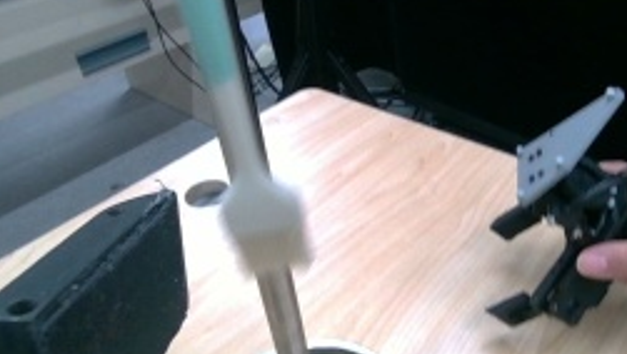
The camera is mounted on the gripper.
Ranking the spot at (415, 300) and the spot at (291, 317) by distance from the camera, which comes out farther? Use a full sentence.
Comparing the spot at (291, 317) and the spot at (415, 300), the more distant object is the spot at (415, 300).

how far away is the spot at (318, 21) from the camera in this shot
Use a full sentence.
The scene depth at the spot at (318, 21) is 1.515 m.

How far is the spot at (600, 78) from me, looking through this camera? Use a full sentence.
The scene depth at the spot at (600, 78) is 1.033 m.

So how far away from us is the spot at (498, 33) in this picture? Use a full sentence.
From the look of it, the spot at (498, 33) is 1.173 m from the camera.

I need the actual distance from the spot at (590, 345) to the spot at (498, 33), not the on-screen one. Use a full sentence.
The distance of the spot at (590, 345) from the spot at (498, 33) is about 0.922 m.

